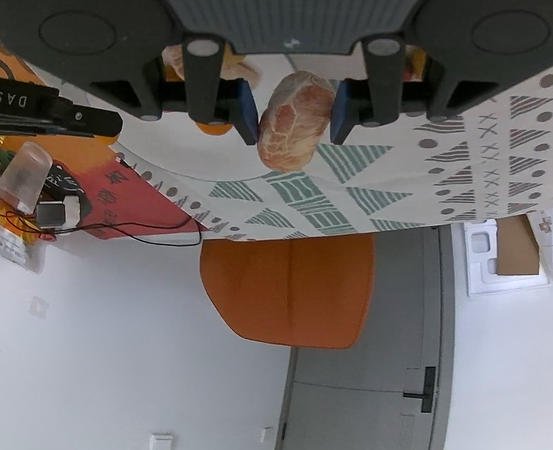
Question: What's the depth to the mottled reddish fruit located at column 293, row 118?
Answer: Approx. 12.7 centimeters

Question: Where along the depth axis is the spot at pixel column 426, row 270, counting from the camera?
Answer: Approx. 145.6 centimeters

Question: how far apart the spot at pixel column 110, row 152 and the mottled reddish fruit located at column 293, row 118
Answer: Approx. 35.8 centimeters

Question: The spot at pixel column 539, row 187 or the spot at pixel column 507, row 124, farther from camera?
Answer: The spot at pixel column 539, row 187

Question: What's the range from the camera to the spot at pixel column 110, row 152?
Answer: Approx. 38.3 centimeters

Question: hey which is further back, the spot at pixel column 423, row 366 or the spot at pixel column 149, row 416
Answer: The spot at pixel column 423, row 366

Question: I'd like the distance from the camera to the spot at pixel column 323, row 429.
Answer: Approx. 134.6 centimeters

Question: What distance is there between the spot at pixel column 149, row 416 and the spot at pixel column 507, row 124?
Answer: Approx. 116.4 centimeters

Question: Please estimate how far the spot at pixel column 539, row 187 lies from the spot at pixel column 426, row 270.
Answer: Approx. 130.3 centimeters

